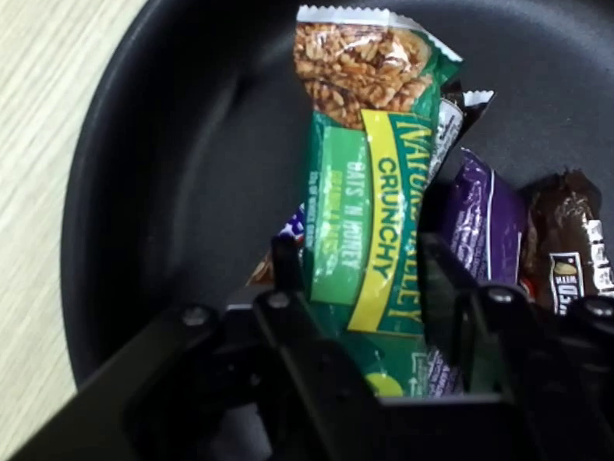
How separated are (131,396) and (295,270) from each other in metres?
0.060

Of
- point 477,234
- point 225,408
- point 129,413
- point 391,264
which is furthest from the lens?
point 477,234

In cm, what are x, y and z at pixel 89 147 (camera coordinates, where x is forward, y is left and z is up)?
(17.2, 6.8, 2.6)

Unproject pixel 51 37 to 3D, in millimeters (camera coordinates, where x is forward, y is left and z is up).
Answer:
(232, 108, 82)

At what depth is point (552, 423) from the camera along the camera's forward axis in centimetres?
8.5

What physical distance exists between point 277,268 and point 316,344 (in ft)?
0.141

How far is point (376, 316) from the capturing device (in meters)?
0.159

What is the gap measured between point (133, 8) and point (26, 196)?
0.092m

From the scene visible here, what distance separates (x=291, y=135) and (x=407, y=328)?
0.107 meters

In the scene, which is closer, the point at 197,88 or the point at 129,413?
the point at 129,413

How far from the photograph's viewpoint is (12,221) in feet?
0.734

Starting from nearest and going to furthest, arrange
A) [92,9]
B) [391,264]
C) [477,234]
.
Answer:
[391,264], [477,234], [92,9]

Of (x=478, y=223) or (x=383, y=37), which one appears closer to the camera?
(x=383, y=37)

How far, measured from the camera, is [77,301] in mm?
171

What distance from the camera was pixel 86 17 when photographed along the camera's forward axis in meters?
0.235

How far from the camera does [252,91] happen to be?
0.235 metres

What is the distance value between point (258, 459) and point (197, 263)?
81 mm

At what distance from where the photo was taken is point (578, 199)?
215mm

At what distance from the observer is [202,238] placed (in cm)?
22.9

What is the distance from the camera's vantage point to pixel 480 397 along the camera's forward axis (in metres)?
0.102

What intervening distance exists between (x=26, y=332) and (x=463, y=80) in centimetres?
20.8

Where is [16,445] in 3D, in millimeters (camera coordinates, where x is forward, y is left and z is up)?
(217, 114, -85)

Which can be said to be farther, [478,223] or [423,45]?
[478,223]
